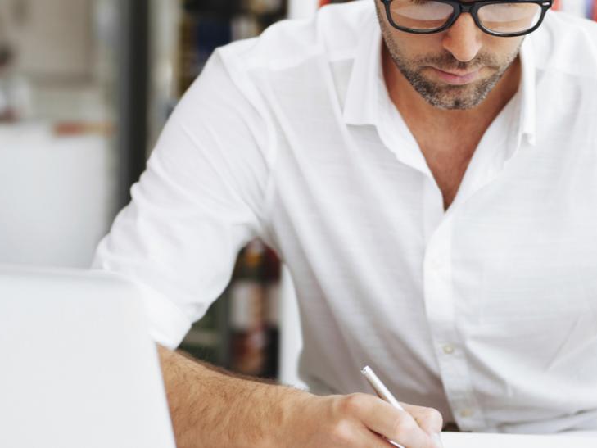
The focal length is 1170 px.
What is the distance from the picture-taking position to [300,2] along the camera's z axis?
210cm

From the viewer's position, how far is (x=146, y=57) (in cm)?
384

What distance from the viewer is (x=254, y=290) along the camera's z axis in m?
3.48

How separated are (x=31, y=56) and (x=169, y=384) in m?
4.48

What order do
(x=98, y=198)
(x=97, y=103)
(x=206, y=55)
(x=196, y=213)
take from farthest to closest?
(x=97, y=103), (x=98, y=198), (x=206, y=55), (x=196, y=213)

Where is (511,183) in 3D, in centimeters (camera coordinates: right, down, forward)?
(26, -5, 140)

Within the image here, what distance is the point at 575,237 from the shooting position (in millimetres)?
1406

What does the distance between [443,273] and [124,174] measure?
2.45 meters

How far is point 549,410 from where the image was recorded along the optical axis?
1515 mm

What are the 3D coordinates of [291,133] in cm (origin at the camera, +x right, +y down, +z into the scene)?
(-1, -11, 145)

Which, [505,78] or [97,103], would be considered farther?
[97,103]

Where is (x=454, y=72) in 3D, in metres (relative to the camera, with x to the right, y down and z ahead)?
(0.17, -0.17, 1.29)

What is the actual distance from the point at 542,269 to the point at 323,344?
33 centimetres

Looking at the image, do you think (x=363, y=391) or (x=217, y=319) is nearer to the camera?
(x=363, y=391)

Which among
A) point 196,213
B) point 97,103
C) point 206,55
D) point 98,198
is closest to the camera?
point 196,213

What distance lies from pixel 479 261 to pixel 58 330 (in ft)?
2.64

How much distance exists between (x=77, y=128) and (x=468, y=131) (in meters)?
3.59

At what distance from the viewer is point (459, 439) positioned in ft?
3.35

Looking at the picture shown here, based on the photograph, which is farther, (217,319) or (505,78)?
(217,319)

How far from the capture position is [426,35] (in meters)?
1.28

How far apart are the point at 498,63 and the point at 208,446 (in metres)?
0.54

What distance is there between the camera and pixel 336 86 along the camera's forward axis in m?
1.46

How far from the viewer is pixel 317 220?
4.81 feet
